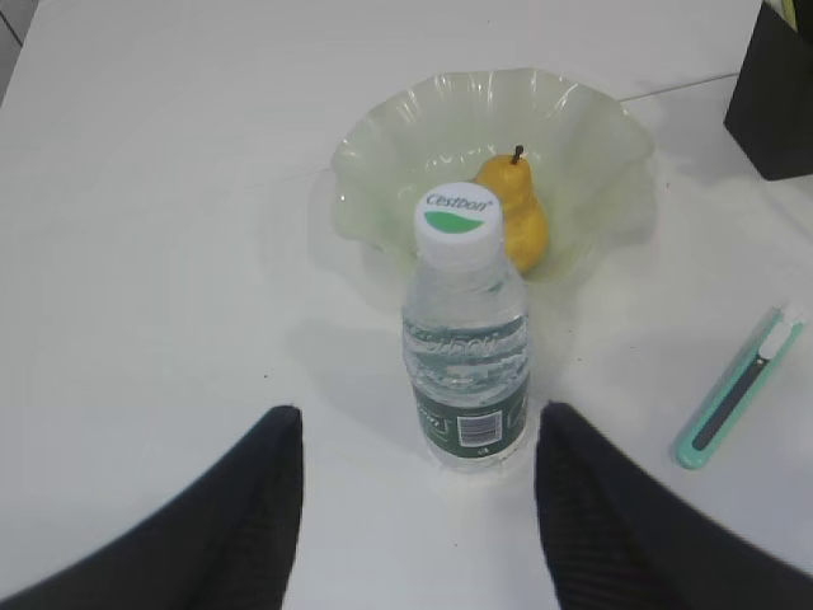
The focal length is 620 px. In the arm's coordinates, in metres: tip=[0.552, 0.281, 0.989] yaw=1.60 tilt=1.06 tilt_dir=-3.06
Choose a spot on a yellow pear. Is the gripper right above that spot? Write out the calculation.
Yellow pear: pixel (503, 174)
Spot straight below the gripper: below the image
Error right in the image ≈ 0.040 m
Error up in the image ≈ 0.232 m
Image right, in the arm's axes = (cos(yaw), sin(yaw)) = (cos(1.60), sin(1.60)) = (-0.029, 1.000)
Image up, in the arm's axes = (-sin(yaw), cos(yaw)) = (-1.000, -0.029)
Move = error right * image right + error up * image up = 0.040 * (-0.029, 1.000) + 0.232 * (-1.000, -0.029) = (-0.233, 0.033) m
Goal = tip + move = (0.552, 0.281) + (-0.233, 0.033) = (0.319, 0.314) m
Distance to move = sqrt((-0.233)^2 + 0.033^2) = 0.235 m
Lined up (within 0.02 m)? 0.235 >= 0.02, so no
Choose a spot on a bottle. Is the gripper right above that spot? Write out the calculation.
Bottle: pixel (466, 343)
Spot straight below the gripper: below the image
Error right in the image ≈ 0.012 m
Error up in the image ≈ 0.089 m
Image right, in the arm's axes = (cos(yaw), sin(yaw)) = (cos(1.60), sin(1.60)) = (-0.029, 1.000)
Image up, in the arm's axes = (-sin(yaw), cos(yaw)) = (-1.000, -0.029)
Move = error right * image right + error up * image up = 0.012 * (-0.029, 1.000) + 0.089 * (-1.000, -0.029) = (-0.089, 0.009) m
Goal = tip + move = (0.552, 0.281) + (-0.089, 0.009) = (0.463, 0.290) m
Distance to move = sqrt((-0.089)^2 + 0.009^2) = 0.089 m
Lined up (within 0.02 m)? 0.089 >= 0.02, so no
